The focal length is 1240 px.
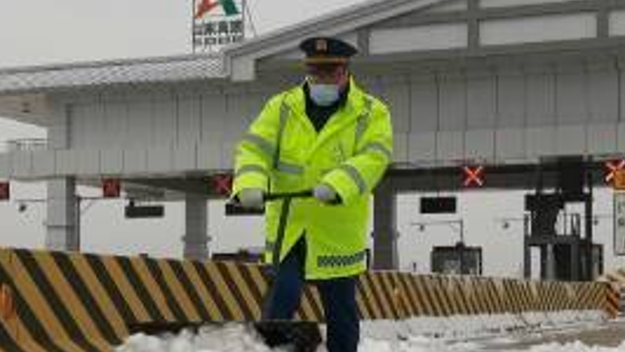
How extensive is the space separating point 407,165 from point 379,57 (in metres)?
3.74

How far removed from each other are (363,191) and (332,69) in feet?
2.32

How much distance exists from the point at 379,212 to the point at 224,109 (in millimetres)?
8111

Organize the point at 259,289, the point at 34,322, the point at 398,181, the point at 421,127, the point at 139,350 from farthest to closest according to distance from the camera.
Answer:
the point at 398,181
the point at 421,127
the point at 259,289
the point at 34,322
the point at 139,350

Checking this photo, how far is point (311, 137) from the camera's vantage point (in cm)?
683

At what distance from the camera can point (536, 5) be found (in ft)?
133

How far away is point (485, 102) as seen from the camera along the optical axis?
41.4 m

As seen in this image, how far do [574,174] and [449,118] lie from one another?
560cm

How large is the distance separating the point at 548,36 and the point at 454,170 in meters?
7.35

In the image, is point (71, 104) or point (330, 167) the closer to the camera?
point (330, 167)

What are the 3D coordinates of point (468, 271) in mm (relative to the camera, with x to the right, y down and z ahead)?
(5881, 3602, 47000)

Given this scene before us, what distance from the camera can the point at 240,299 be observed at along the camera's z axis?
40.6 ft

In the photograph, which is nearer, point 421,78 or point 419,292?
point 419,292

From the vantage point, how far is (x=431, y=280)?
18.5 metres

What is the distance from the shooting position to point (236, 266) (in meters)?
12.5

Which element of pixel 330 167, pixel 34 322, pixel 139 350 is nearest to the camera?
pixel 139 350

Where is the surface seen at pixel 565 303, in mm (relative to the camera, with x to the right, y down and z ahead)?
(6029, 3073, 29884)

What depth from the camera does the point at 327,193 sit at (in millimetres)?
6351

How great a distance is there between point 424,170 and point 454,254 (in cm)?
409

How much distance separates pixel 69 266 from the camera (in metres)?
9.69

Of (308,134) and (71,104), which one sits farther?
(71,104)

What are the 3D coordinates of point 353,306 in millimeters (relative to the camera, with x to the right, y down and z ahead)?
(233, 742, 7030)

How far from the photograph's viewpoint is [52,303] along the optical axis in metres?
9.42
